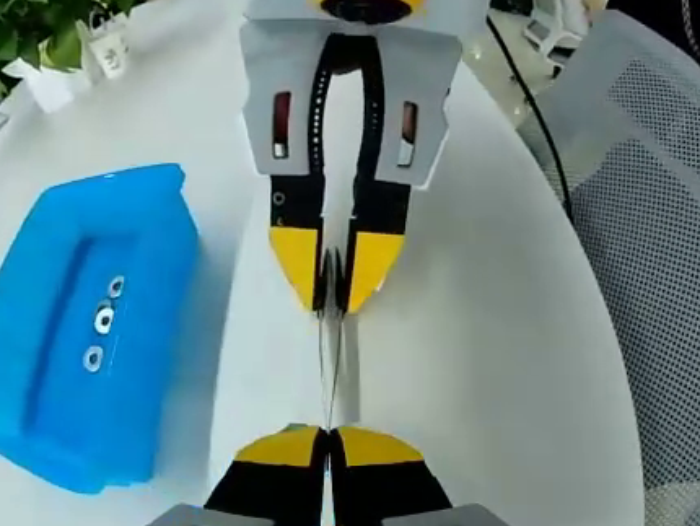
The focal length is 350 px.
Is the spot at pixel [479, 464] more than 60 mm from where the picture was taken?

yes

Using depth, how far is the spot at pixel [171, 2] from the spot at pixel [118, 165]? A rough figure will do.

~1143 mm

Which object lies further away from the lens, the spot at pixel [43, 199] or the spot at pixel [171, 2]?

the spot at pixel [171, 2]

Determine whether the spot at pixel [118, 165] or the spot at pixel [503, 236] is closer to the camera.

the spot at pixel [503, 236]

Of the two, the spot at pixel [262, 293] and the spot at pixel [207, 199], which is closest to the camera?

the spot at pixel [262, 293]

